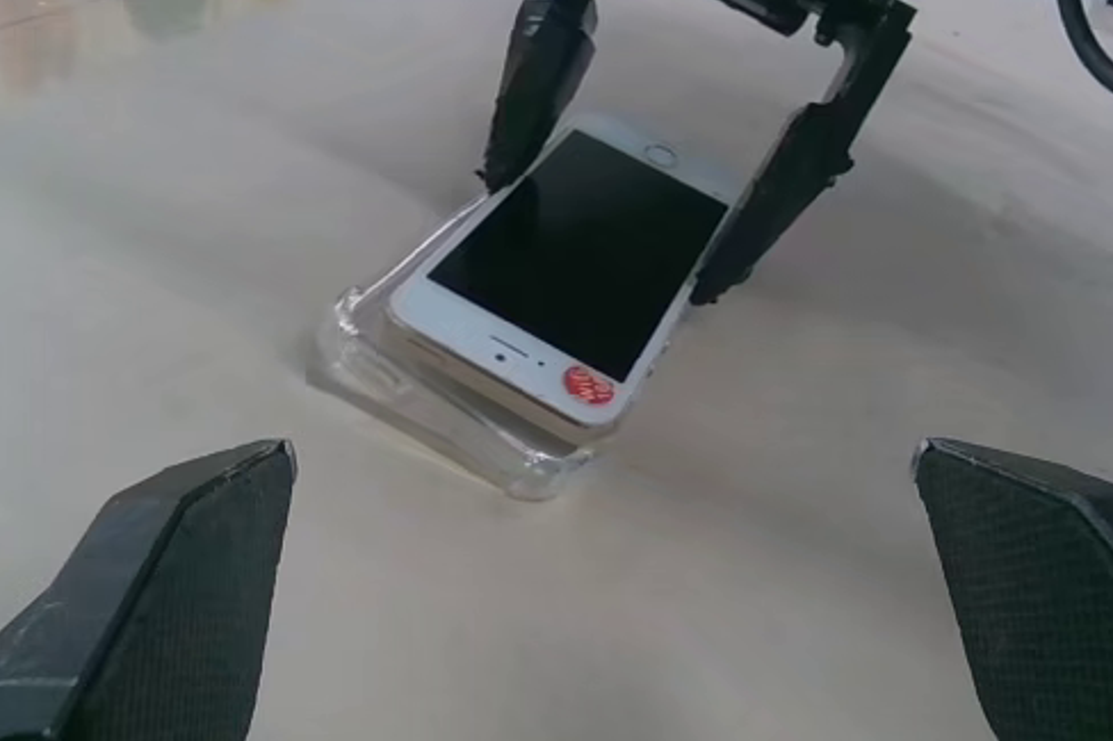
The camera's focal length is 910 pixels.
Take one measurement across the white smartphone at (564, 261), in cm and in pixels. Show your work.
Physical span ~ 5.5 cm
Opposite edges: (477, 209), (671, 325)
Apparent span = sqrt((671 - 477)**2 + (325 - 209)**2) = 226 px
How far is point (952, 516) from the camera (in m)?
0.10
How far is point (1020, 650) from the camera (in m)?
0.08
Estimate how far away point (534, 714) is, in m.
0.13
